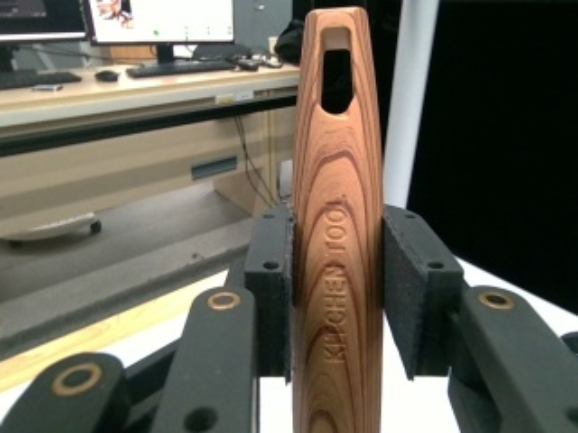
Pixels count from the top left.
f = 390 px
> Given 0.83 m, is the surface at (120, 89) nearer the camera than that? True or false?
false
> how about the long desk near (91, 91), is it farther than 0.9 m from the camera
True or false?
true
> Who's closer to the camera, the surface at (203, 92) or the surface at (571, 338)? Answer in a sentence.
The surface at (571, 338) is nearer the lens.
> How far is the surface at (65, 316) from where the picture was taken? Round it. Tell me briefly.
Somewhere near 1.5 m.
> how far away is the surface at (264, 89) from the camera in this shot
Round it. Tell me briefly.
Approximately 1.6 m.
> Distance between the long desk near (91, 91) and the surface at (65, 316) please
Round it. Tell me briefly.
Looks like 0.8 m.
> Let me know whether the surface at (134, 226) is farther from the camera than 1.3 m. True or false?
true
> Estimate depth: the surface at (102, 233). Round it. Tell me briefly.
Around 1.9 m.
